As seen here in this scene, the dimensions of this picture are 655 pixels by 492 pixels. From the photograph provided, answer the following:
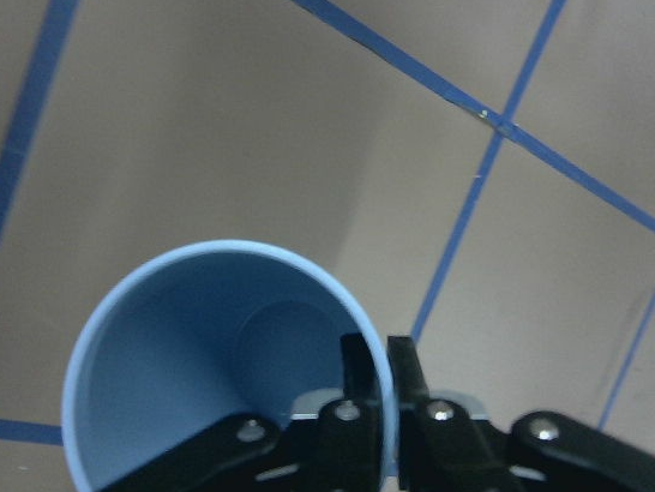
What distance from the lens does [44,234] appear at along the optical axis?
0.812 ft

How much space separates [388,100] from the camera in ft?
1.012

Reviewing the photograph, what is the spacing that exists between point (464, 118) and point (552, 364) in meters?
0.220

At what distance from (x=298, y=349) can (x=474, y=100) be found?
19.3 centimetres

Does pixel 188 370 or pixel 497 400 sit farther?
pixel 497 400

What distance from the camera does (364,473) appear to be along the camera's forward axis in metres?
0.090

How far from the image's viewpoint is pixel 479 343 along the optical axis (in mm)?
394

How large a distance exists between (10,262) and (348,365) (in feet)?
0.585

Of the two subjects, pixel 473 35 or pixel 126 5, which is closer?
pixel 126 5

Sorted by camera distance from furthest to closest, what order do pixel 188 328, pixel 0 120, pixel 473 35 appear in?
pixel 473 35 → pixel 0 120 → pixel 188 328

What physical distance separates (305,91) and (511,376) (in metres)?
0.268

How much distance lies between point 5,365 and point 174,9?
0.176m

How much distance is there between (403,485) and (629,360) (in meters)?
0.442

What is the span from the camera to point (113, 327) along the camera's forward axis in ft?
0.514

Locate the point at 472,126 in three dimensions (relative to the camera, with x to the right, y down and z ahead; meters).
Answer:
(0.088, -0.073, 0.341)

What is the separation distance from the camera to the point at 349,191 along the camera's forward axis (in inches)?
12.31

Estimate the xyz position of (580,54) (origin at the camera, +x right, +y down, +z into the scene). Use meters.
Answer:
(0.168, -0.127, 0.367)

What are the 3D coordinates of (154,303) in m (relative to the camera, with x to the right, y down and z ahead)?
(-0.051, 0.017, 0.168)

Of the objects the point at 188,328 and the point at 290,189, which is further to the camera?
the point at 290,189

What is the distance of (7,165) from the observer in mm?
233

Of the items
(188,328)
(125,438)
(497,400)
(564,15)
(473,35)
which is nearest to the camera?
(125,438)

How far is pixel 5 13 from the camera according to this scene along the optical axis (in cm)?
21.8

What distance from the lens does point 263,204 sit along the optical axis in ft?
0.954
